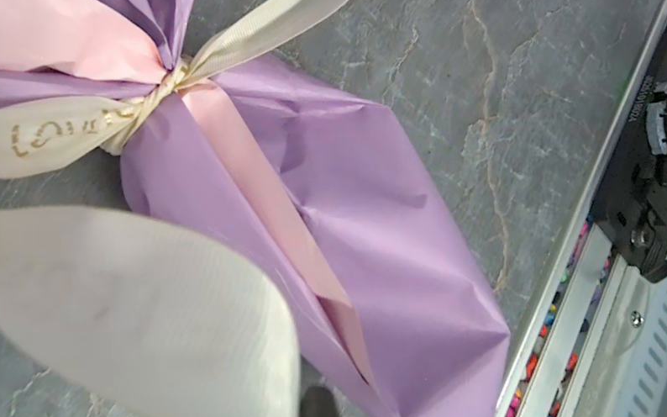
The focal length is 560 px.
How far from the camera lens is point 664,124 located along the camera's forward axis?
41.0 cm

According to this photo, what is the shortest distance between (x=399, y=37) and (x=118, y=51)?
177 millimetres

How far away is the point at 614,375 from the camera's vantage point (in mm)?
399

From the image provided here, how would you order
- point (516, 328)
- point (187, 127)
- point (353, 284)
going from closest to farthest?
1. point (187, 127)
2. point (353, 284)
3. point (516, 328)

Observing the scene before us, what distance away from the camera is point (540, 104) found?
1.204 feet

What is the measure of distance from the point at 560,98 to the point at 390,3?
0.143m

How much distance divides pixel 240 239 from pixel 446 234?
0.082 meters

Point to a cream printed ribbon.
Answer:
(133, 296)

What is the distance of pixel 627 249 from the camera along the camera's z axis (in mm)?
402

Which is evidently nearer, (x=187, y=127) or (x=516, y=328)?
(x=187, y=127)

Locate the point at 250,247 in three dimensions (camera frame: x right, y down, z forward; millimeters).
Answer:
(-28, 11, 192)

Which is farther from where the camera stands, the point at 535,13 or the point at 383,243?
the point at 535,13

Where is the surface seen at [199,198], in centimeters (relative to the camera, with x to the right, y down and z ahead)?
(-4.5, -0.4, 18.9)

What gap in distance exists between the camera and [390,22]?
301 mm

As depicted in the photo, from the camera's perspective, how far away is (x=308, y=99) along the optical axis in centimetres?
21.5

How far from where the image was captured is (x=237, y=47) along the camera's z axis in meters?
0.195

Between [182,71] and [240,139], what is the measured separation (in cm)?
3.0

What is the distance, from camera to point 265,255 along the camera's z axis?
7.55 inches
